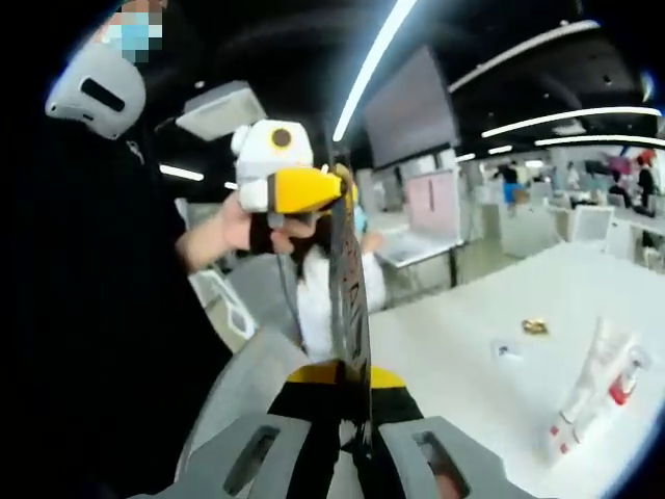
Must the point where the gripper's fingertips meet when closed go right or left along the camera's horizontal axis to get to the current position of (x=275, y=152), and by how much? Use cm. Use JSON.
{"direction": "left", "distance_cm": 8.0}

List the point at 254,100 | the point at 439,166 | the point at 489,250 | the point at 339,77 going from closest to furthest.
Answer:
the point at 439,166, the point at 254,100, the point at 339,77, the point at 489,250

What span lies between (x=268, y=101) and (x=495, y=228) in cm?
371.7

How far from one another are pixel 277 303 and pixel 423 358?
31.87 inches

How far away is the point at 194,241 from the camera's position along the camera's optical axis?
0.871 feet

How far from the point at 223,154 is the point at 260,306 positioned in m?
4.002

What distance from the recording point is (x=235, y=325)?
1317 millimetres

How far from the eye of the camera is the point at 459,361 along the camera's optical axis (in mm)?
354

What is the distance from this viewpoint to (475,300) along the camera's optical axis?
545 mm

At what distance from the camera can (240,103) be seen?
1.801 metres

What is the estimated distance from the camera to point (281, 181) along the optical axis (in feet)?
0.402

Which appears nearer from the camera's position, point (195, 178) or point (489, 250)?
point (489, 250)

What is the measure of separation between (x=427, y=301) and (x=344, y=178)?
0.592 meters

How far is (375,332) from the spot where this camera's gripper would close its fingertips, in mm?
432

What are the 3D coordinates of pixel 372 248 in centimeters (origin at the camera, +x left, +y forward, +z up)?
(-9.7, 81.8, 4.3)

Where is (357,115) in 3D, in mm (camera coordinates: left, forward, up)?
(-196, 3192, 2474)

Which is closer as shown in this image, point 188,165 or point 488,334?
point 488,334

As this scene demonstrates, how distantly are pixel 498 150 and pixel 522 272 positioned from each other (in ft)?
15.658

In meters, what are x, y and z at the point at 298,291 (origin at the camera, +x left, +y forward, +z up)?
(0.173, 0.783, -0.113)

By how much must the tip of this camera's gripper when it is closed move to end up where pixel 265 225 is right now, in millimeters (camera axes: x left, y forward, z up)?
(99, 99, 94)

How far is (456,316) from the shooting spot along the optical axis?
0.501 metres

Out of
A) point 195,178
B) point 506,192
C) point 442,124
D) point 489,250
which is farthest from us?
point 195,178

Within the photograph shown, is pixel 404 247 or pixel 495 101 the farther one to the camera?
pixel 495 101

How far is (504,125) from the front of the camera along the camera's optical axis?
3.197 meters

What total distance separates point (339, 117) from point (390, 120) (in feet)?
10.247

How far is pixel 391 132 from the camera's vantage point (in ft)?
2.482

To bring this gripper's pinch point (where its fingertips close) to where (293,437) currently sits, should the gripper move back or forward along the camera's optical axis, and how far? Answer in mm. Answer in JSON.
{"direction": "back", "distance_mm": 77}
